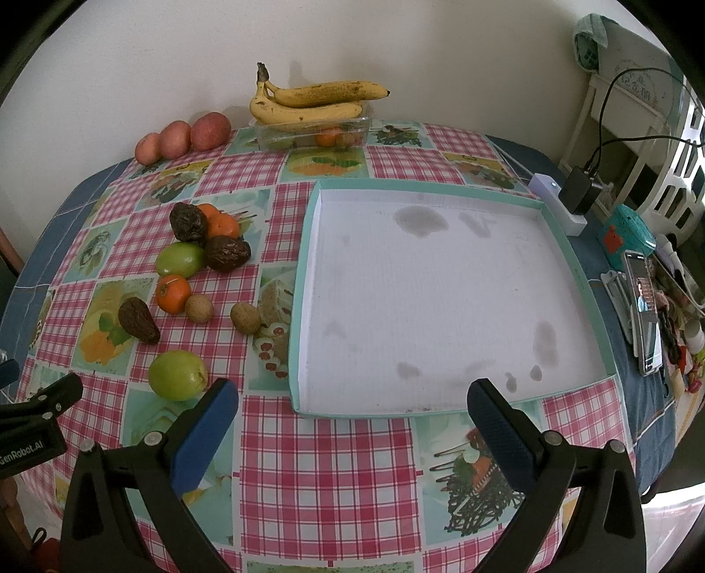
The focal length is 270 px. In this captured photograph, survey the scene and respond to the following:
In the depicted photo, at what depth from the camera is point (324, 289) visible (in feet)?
0.75

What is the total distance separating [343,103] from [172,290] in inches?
13.79

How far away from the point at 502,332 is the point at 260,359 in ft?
0.66

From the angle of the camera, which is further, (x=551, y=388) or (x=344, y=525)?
(x=551, y=388)

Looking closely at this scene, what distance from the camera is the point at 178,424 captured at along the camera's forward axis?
2.62 inches

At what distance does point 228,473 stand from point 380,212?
278 mm

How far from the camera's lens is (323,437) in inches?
6.64

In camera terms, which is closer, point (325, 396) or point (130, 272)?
point (325, 396)

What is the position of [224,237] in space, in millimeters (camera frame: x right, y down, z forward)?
(-117, -61, 226)

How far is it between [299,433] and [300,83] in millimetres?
539

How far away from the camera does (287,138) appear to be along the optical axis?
1.073 ft

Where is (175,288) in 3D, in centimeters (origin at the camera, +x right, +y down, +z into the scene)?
(-15.2, -1.2, 19.9)

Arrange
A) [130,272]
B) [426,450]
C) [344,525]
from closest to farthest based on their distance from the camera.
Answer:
[344,525] < [426,450] < [130,272]

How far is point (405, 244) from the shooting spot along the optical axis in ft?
0.83

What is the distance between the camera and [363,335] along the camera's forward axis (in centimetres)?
20.7

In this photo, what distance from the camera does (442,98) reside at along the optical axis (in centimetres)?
39.4

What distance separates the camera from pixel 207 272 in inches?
9.47
